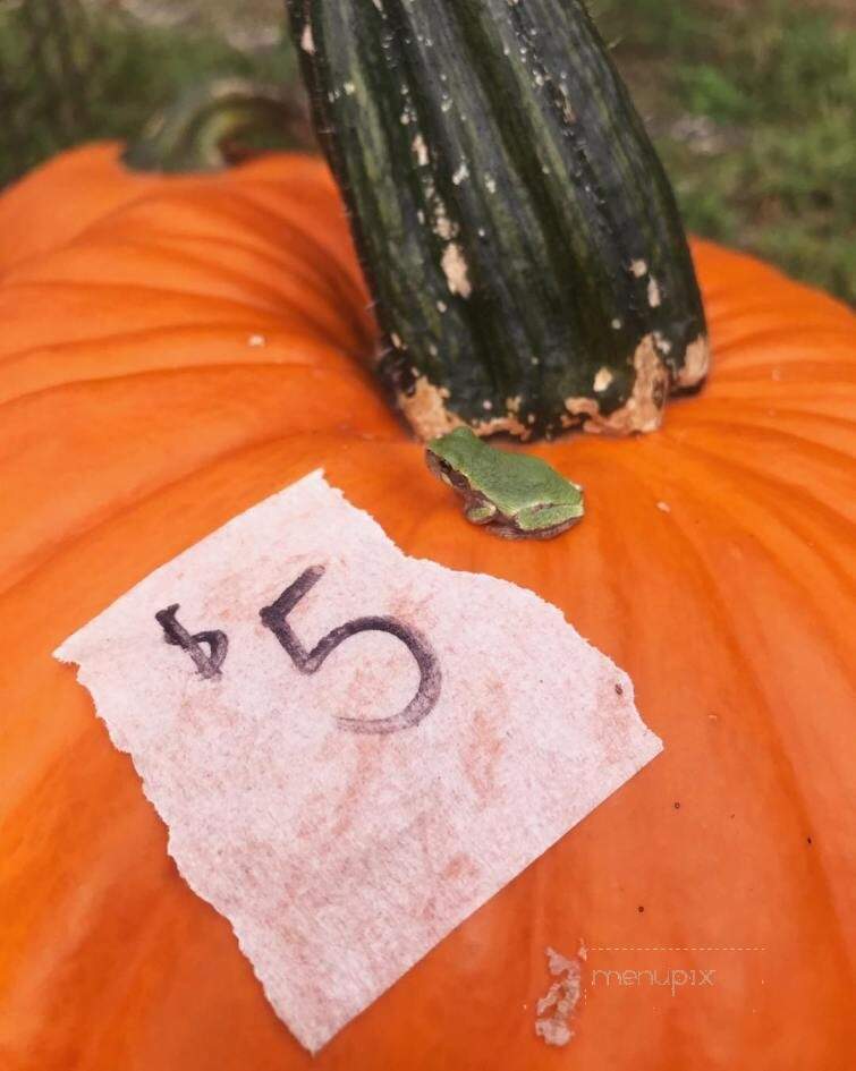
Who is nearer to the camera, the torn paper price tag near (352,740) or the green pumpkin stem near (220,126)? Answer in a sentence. That's the torn paper price tag.
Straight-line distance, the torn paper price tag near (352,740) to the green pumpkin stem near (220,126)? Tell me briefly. Looks like 0.190 m.
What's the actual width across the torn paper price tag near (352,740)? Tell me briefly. Close to 0.049 m.
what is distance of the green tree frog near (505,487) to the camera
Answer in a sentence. The green tree frog near (505,487) sits about 0.203 m away.
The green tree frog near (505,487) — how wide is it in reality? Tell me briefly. Probably around 0.010 m.
